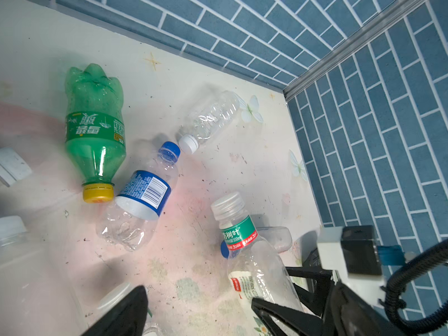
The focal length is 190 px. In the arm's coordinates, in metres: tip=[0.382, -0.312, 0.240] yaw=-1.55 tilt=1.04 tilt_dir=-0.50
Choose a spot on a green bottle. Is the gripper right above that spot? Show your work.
Green bottle: pixel (95, 126)
Spot straight below the gripper: (127, 275)
Offset right in the image ≈ -0.076 m
Offset up in the image ≈ 0.153 m
Image right, in the arm's axes = (cos(yaw), sin(yaw)) = (cos(-1.55), sin(-1.55)) = (0.021, -1.000)
Image up, in the arm's axes = (-sin(yaw), cos(yaw)) = (1.000, 0.021)
Move = offset right * image right + offset up * image up = -0.076 * (0.021, -1.000) + 0.153 * (1.000, 0.021) = (0.151, 0.079) m
Target = tip + move = (0.382, -0.312) + (0.151, 0.079) = (0.533, -0.233) m
Length of the move = sqrt(0.151^2 + 0.079^2) = 0.170 m
Lined up (within 0.02 m)? 0.170 >= 0.02, so no
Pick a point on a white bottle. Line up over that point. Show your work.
White bottle: pixel (127, 225)
Spot straight below the gripper: (127, 275)
Offset right in the image ≈ -0.018 m
Offset up in the image ≈ 0.055 m
Image right, in the arm's axes = (cos(yaw), sin(yaw)) = (cos(-1.55), sin(-1.55)) = (0.021, -1.000)
Image up, in the arm's axes = (-sin(yaw), cos(yaw)) = (1.000, 0.021)
Move = offset right * image right + offset up * image up = -0.018 * (0.021, -1.000) + 0.055 * (1.000, 0.021) = (0.055, 0.019) m
Target = tip + move = (0.382, -0.312) + (0.055, 0.019) = (0.437, -0.293) m
Length of the move = sqrt(0.055^2 + 0.019^2) = 0.058 m
Lined up before the move (within 0.02 m)? 0.058 >= 0.02, so no
